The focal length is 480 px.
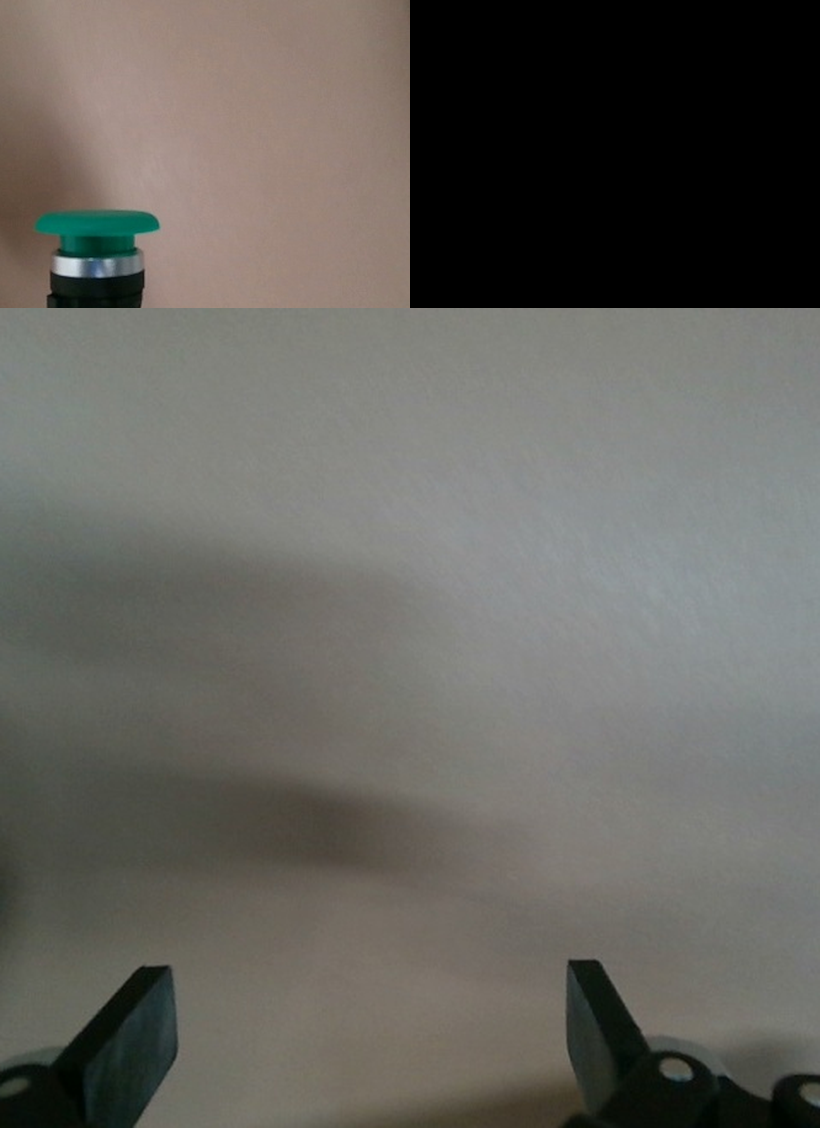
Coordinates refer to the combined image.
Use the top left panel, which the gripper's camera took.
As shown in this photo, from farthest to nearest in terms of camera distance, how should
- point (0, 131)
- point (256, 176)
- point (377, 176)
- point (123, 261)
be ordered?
point (377, 176) > point (256, 176) > point (0, 131) > point (123, 261)

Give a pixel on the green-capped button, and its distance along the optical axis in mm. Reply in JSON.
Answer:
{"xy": [97, 221], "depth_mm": 133}

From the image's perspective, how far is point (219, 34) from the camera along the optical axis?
0.329 m

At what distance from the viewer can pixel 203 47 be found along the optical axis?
32.6 centimetres

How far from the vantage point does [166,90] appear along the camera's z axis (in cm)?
32.1

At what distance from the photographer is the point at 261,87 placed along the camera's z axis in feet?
1.112

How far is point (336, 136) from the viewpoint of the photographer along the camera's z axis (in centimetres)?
35.6

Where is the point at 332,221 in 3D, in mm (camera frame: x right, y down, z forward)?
(92, 49, 360)

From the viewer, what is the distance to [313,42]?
1.138ft

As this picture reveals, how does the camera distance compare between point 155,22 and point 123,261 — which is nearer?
point 123,261

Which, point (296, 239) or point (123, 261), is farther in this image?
point (296, 239)

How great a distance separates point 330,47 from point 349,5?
0.101 feet

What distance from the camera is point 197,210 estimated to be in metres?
0.332

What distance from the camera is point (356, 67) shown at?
1.171 ft

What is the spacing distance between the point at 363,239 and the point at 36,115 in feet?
0.825

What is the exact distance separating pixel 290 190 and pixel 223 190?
4.9cm

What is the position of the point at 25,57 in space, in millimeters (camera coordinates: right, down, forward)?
(-114, -62, 295)

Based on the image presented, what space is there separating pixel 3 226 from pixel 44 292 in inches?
2.11
